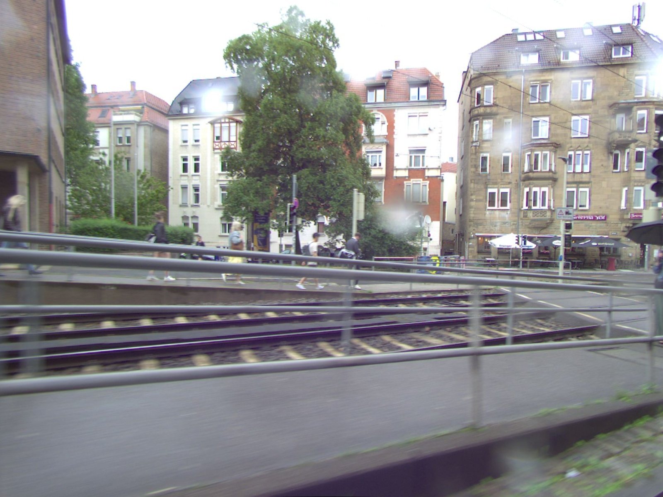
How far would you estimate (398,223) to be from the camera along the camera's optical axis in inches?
928

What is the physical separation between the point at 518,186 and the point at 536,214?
330cm

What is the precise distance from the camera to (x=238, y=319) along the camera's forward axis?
7526mm

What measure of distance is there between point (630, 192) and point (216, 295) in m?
42.8

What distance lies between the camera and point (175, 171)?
4918 cm

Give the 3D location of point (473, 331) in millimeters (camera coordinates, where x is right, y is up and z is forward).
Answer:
(2770, -1563, 7983)

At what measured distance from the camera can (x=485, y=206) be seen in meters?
42.2

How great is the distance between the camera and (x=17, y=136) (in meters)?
18.0

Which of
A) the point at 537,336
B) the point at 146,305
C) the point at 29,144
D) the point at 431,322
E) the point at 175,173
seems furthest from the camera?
the point at 175,173

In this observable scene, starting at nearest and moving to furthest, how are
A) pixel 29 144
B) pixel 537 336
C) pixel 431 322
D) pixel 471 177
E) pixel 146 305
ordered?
pixel 537 336 < pixel 431 322 < pixel 146 305 < pixel 29 144 < pixel 471 177

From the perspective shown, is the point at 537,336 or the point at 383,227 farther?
the point at 383,227

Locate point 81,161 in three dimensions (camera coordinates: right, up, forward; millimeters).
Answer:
(-23497, 7809, 38065)

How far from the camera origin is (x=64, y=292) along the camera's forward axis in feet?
27.3

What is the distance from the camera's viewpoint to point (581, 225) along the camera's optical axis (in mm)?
40420

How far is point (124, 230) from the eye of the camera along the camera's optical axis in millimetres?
20871

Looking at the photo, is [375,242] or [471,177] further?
[471,177]

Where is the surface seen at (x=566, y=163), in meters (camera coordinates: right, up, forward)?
(23.32, 8.07, 40.80)

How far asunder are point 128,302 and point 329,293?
5.15 meters

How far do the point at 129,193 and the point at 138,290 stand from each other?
68.3 ft

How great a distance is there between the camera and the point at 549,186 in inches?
1608

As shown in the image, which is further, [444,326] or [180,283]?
[180,283]

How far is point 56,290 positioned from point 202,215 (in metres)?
41.9

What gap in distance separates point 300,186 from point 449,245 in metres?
47.8
